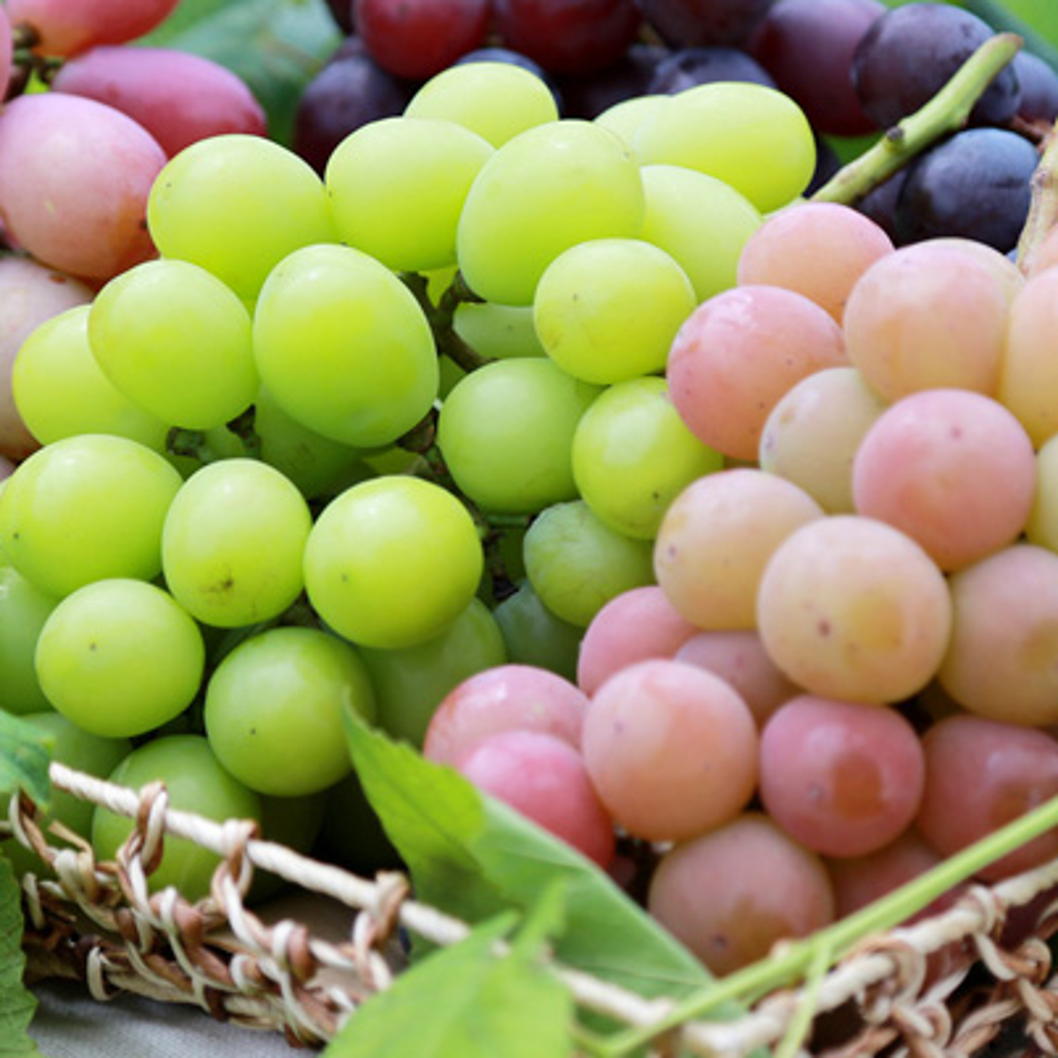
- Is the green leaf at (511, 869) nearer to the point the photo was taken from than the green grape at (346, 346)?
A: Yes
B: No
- A
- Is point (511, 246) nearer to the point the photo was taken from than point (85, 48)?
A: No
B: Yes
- B
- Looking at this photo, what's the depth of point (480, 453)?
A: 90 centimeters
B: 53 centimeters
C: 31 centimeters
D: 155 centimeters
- C
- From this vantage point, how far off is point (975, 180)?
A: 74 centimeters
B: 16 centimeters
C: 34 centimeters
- C
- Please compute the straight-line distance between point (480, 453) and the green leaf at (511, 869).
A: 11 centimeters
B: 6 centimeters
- B
